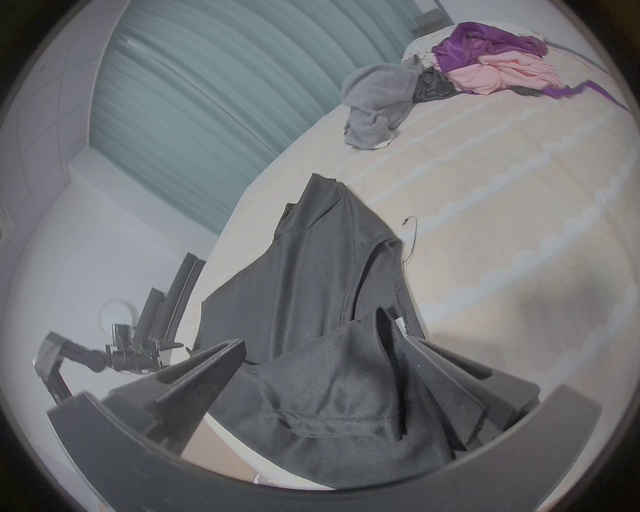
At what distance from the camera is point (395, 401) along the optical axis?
0.088m

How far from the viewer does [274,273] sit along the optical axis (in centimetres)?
28.2

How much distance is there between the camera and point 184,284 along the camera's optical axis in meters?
1.811

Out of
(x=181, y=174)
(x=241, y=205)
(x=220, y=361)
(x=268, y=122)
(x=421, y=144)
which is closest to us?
(x=220, y=361)

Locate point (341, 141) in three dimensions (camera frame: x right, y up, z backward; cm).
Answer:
(6.0, 31.0, -41.5)

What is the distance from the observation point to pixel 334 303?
0.569 feet

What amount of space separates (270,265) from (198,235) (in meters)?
2.471

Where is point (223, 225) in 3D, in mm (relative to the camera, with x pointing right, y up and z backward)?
(-1385, 430, -2265)

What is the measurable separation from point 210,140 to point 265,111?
62.2 cm

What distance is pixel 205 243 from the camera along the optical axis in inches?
86.50

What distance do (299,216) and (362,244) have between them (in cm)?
15.3

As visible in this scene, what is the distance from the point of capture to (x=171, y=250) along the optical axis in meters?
1.833

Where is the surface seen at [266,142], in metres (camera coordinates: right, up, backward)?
(-0.482, 1.025, -1.357)

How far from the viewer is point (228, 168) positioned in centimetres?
155.7

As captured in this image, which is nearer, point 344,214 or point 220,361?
point 220,361

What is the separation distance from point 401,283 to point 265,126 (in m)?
1.668

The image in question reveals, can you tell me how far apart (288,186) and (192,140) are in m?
1.656

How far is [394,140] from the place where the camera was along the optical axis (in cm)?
25.3

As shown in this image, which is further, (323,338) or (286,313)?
(286,313)

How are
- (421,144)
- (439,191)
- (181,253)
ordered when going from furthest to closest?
(181,253) → (421,144) → (439,191)

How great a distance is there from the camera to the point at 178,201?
1828 millimetres

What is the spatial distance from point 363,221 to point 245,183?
1899mm

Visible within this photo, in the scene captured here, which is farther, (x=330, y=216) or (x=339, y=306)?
(x=330, y=216)
